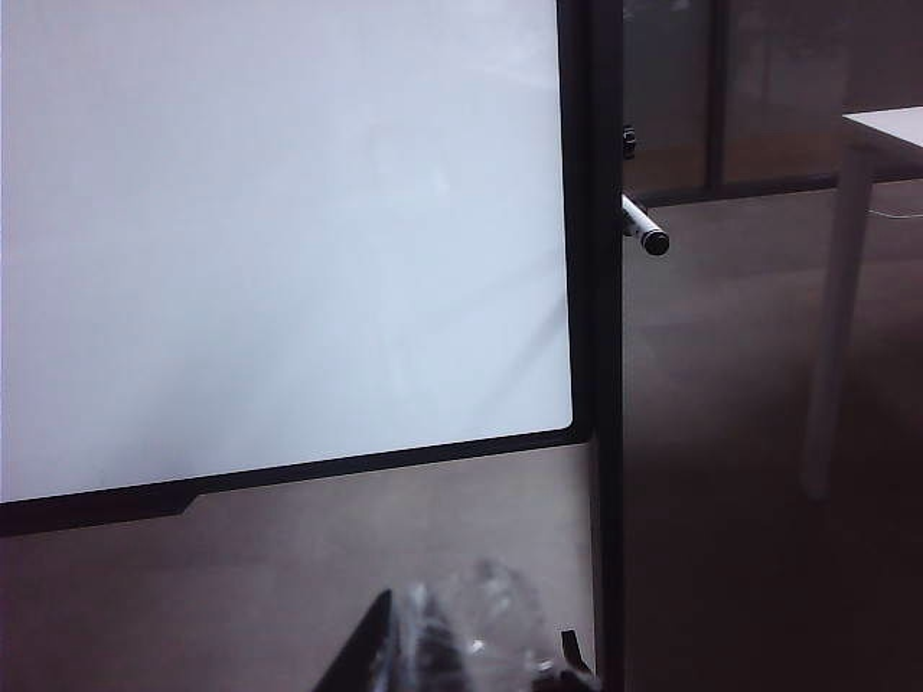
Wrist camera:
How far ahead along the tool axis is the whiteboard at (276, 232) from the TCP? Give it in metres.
0.358 metres.

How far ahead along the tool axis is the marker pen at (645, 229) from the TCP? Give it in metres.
0.365 metres.

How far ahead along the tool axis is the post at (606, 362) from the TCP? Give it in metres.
0.361 metres.

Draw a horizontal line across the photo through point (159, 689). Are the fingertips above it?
Yes.

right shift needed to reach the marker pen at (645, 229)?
Yes.

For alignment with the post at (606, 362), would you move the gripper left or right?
Right.

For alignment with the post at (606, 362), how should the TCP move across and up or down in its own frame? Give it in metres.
Right by 0.106 metres and down by 0.193 metres.

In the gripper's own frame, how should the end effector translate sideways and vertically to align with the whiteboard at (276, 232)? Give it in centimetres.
Left by 13.1 centimetres and down by 8.8 centimetres.

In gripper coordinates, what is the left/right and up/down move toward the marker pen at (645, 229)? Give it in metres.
Right by 0.122 metres and down by 0.087 metres.

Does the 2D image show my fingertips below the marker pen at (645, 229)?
Yes.

